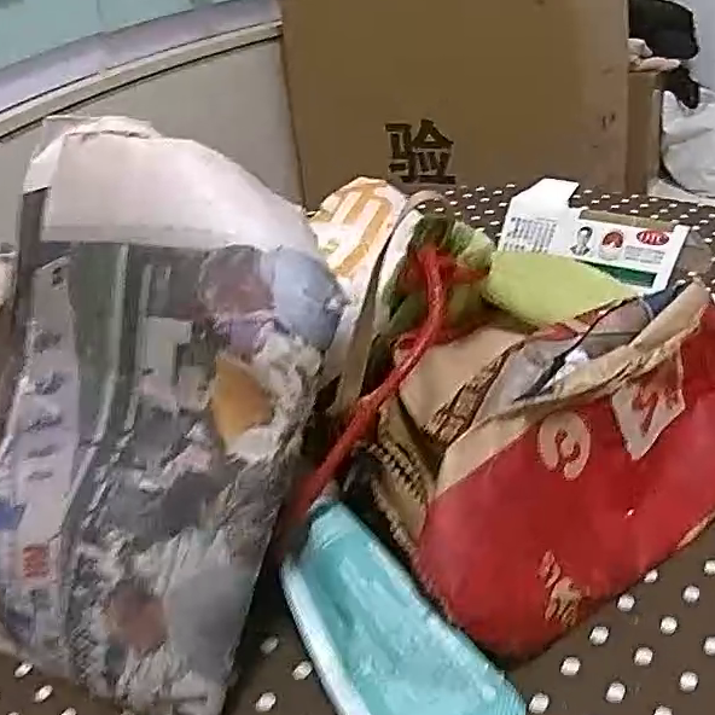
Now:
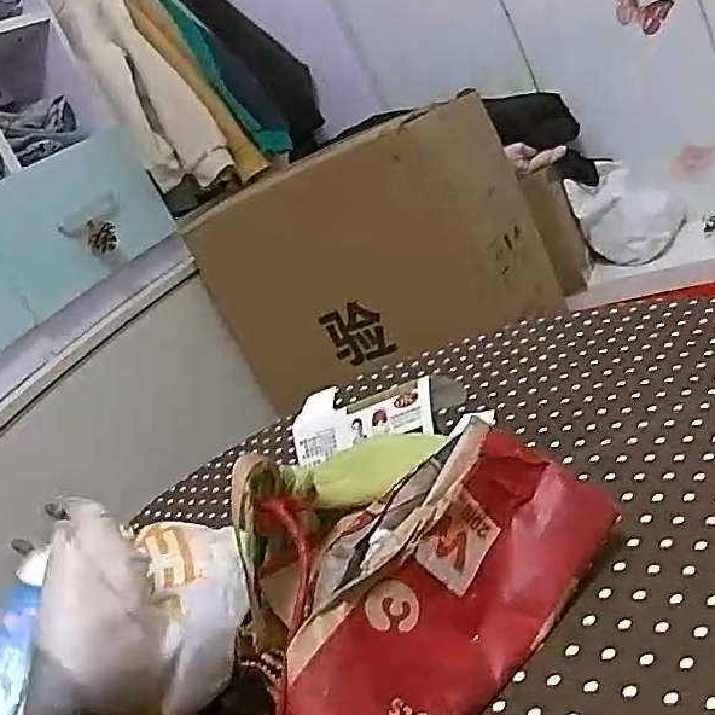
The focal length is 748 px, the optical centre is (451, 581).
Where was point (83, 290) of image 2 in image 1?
[159, 15]
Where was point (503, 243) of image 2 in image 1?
[600, 122]
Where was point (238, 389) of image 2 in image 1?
[274, 165]
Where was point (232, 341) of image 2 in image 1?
[286, 116]
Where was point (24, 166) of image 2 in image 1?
out of view
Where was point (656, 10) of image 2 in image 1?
out of view
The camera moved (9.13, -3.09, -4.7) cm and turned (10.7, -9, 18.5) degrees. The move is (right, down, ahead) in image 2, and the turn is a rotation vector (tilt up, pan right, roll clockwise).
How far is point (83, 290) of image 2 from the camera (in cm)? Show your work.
Same point in image 1: (159, 15)
Lens distortion: too large to triangulate
Depth by eye ≈ 101.4 cm
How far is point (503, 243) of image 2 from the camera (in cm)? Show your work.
Same point in image 1: (600, 122)
Lens distortion: too large to triangulate
Depth by eye ≈ 104.4 cm
